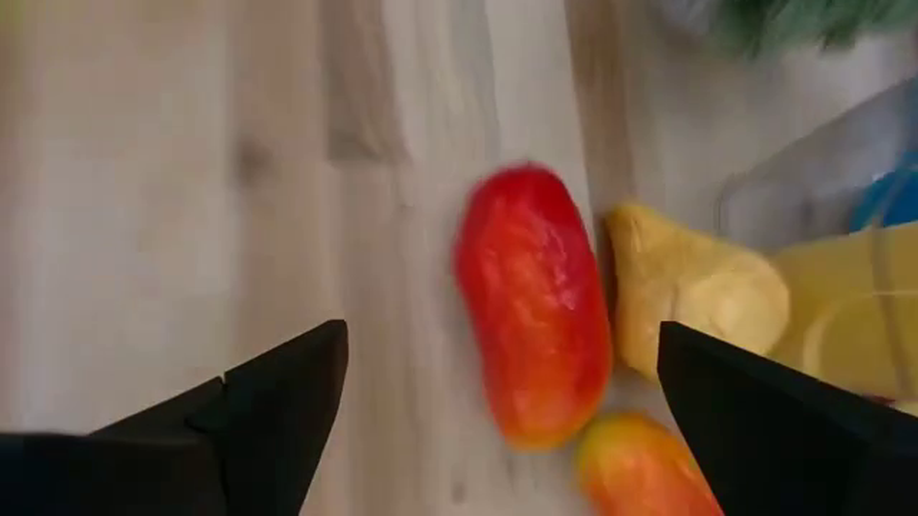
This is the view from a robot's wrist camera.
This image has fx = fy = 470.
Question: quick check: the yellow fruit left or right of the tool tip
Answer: right

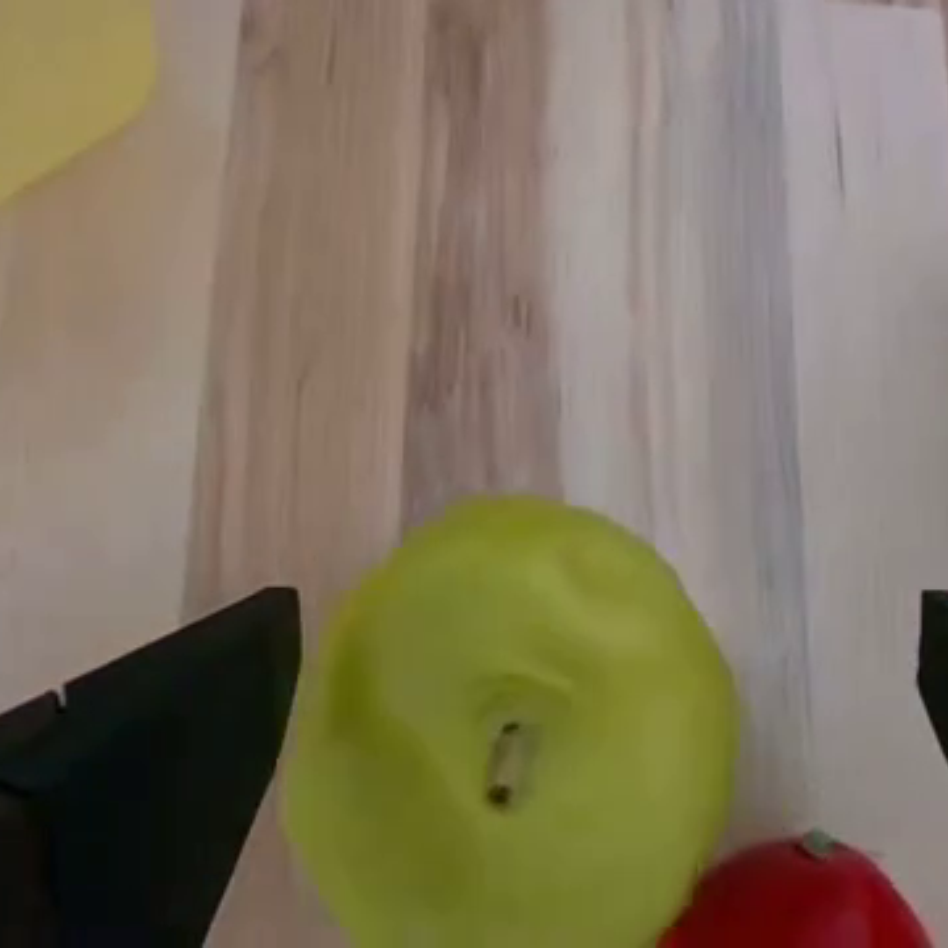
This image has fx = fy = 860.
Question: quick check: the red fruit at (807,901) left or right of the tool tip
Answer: right

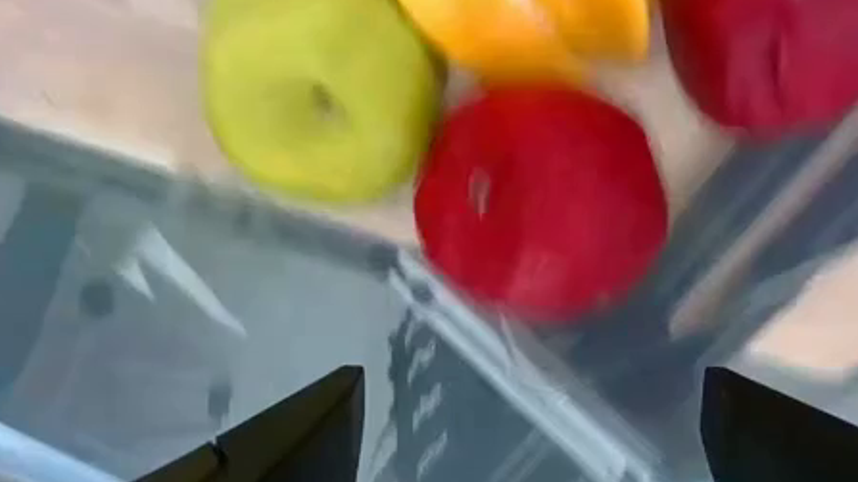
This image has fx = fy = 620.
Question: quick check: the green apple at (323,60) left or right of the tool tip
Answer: left

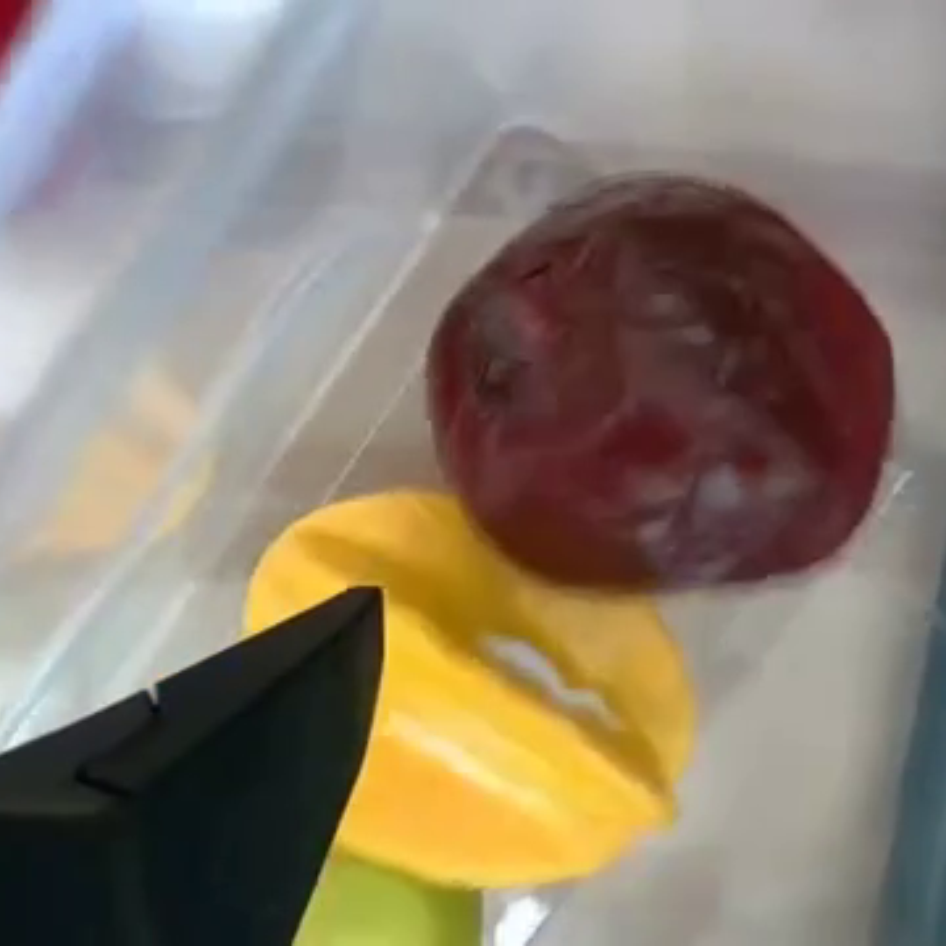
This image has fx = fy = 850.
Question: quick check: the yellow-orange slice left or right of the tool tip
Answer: left

